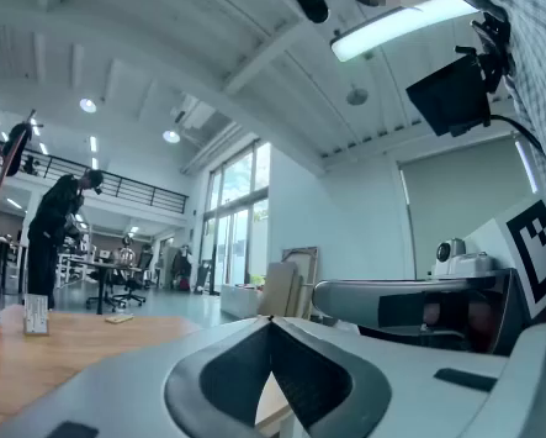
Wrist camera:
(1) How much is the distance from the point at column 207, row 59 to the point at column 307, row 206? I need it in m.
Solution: 2.434 m.
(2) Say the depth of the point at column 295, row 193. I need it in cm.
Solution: 334.2 cm.
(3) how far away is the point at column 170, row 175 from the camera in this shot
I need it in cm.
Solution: 589.2 cm.
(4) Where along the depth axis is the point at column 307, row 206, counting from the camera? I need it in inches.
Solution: 121.4 in.
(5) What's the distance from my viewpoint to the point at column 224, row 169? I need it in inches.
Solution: 221.7 in.
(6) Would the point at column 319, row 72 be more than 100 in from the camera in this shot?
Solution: Nope.
